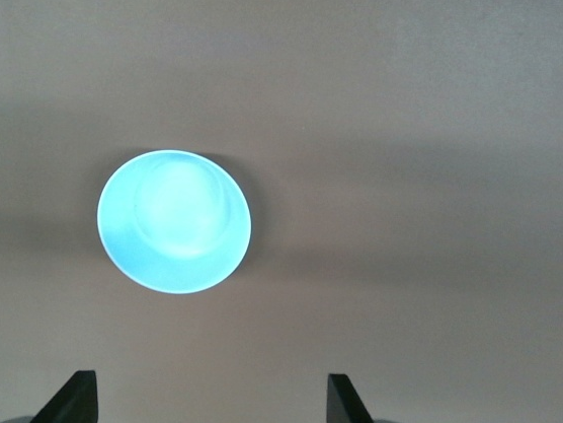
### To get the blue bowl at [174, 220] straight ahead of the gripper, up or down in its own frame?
up

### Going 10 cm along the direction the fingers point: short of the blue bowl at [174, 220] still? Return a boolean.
true

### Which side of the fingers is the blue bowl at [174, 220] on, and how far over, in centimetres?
left: 4.6 cm

